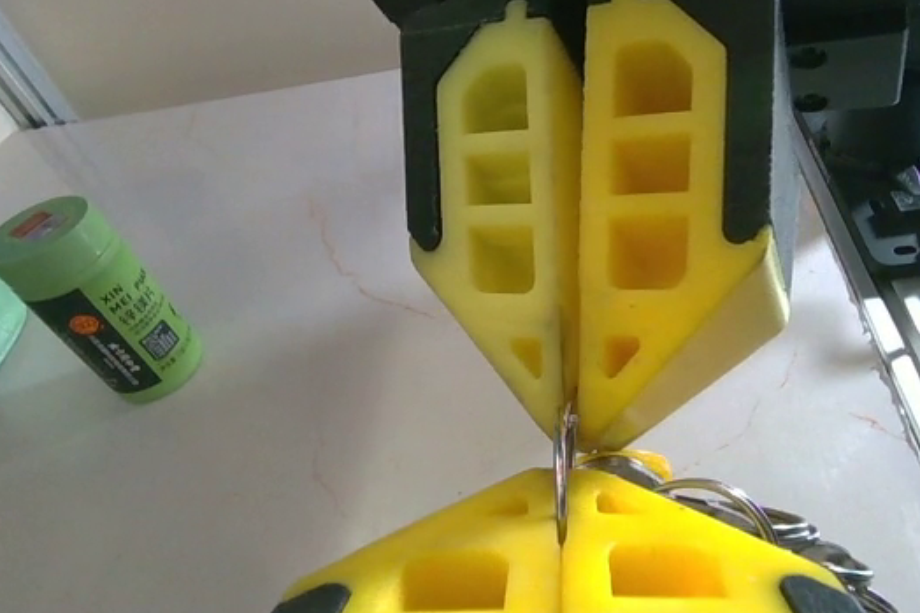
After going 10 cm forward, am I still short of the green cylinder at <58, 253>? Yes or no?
Yes
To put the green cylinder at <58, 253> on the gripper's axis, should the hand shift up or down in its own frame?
Down
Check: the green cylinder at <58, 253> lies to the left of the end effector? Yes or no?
Yes
